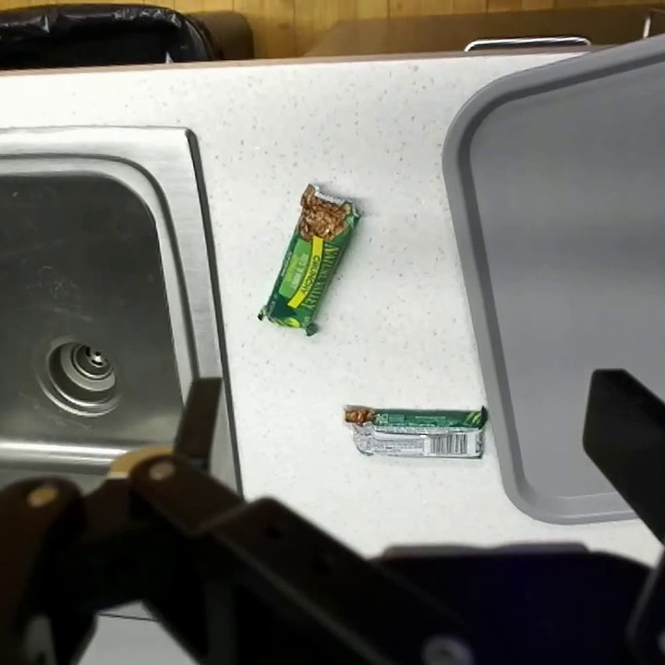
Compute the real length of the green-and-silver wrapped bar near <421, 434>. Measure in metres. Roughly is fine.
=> 0.12 m
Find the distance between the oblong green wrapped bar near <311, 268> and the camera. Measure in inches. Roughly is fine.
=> 21 in
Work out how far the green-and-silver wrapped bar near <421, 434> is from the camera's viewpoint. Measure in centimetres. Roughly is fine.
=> 63 cm
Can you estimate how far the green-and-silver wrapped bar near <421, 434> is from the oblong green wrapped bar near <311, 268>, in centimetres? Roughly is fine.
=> 20 cm
